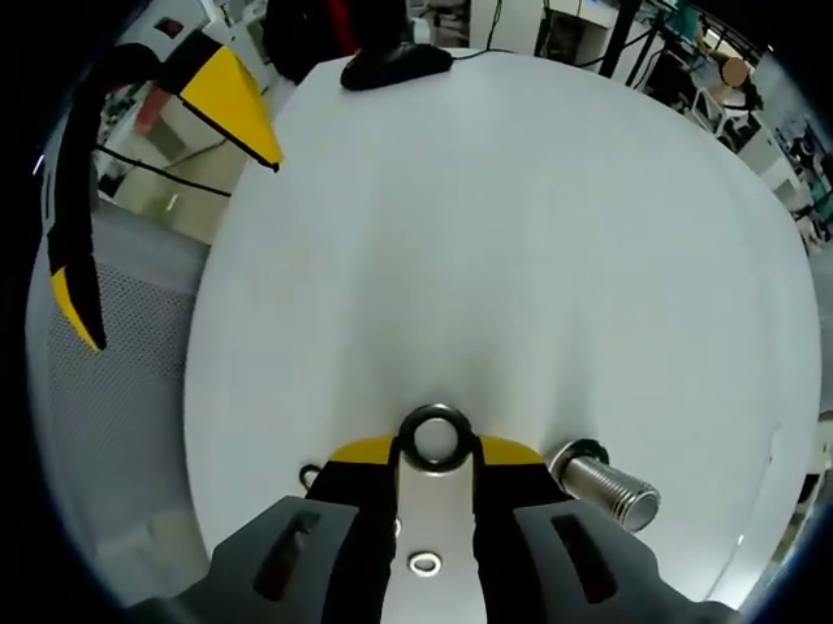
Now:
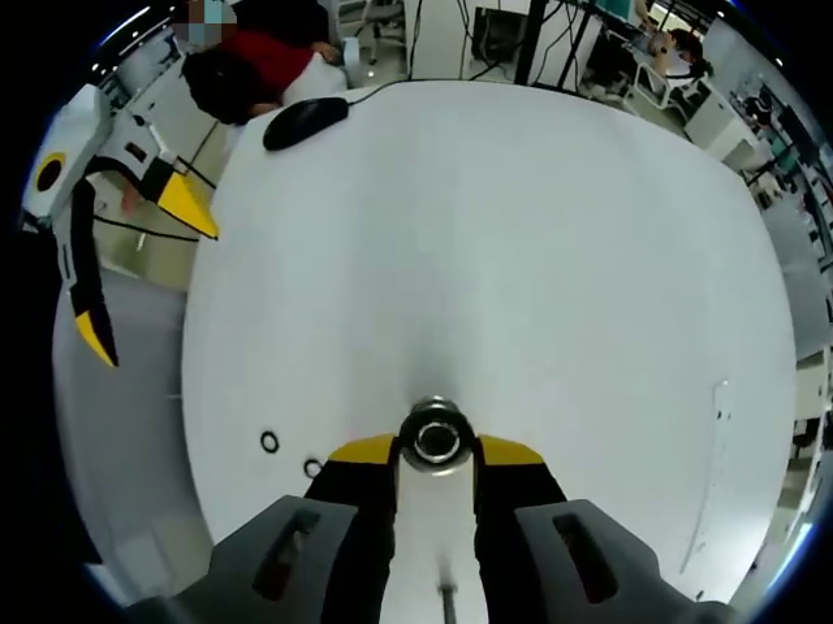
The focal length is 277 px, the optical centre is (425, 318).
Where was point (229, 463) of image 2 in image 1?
[247, 494]
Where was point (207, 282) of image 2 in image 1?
[238, 237]
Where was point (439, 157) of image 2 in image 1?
[565, 135]
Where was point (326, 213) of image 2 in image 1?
[429, 167]
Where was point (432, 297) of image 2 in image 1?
[578, 302]
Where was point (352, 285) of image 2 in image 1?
[472, 268]
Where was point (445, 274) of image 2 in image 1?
[591, 276]
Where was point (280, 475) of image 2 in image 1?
hidden
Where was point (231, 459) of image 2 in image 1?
[249, 490]
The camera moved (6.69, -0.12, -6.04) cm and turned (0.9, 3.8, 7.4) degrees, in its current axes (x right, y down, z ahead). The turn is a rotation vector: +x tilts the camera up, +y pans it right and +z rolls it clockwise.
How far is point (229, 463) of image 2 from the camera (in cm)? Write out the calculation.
Same point in image 1: (247, 494)
Lens distortion: too large to triangulate
Depth by eye ≈ 16.9 cm
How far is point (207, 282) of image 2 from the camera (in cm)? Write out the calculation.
Same point in image 1: (238, 237)
Lens distortion: too large to triangulate
Depth by eye ≈ 20.8 cm
